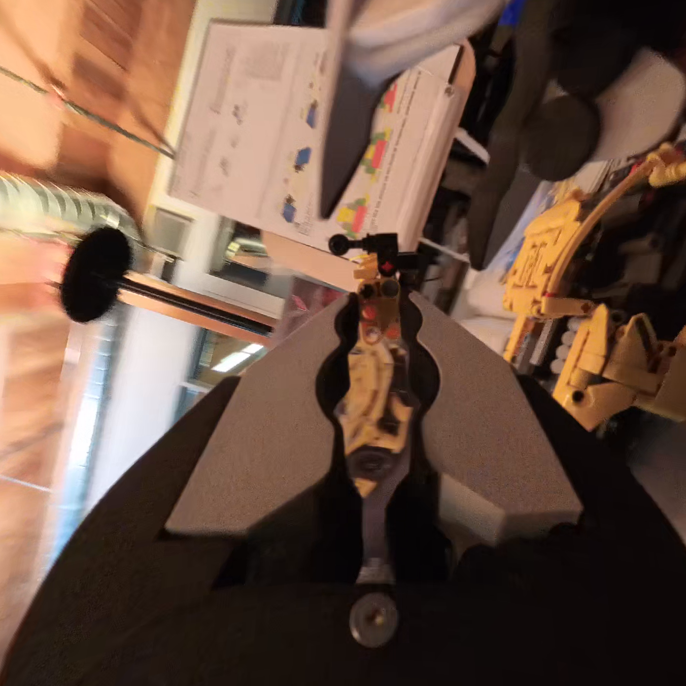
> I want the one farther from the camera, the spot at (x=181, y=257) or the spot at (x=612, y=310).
the spot at (x=181, y=257)
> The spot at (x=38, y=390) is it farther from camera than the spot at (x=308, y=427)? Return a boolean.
true
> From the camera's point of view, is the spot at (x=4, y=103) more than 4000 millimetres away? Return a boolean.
false
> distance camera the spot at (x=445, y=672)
45 millimetres
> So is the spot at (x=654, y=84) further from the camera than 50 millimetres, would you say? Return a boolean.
true
